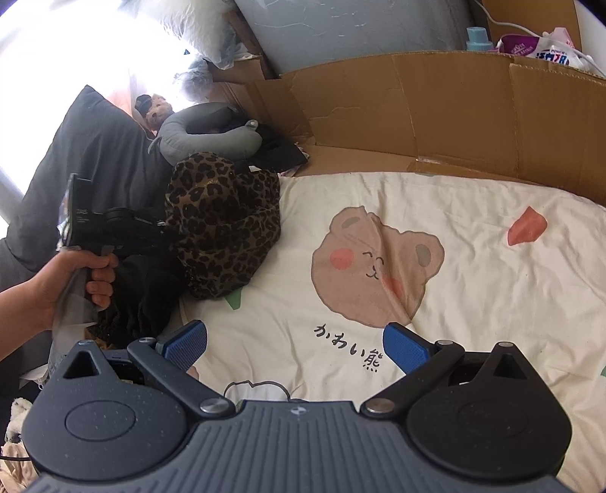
The camera is separated from point 354,432 by 51 millimeters.
From the lens, point 360,145 is about 639 millimeters away.
Point 280,121 appears at a camera distance of 738 millimeters.
The camera's distance to point 301,102 comes out to 642 millimeters.
